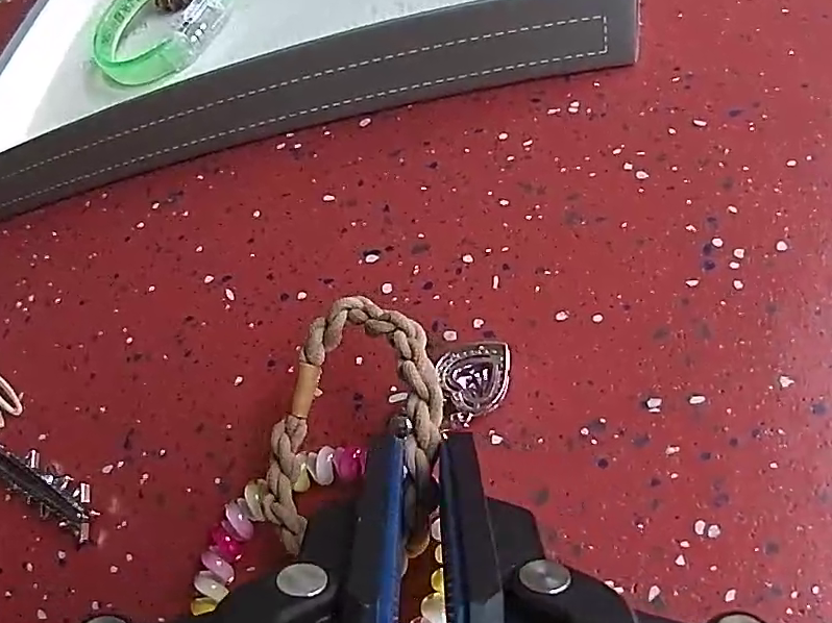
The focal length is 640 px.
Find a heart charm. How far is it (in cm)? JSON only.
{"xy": [473, 377], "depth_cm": 15.1}
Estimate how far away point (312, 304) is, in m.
0.179
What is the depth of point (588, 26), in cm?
18.4
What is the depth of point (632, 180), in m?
0.175
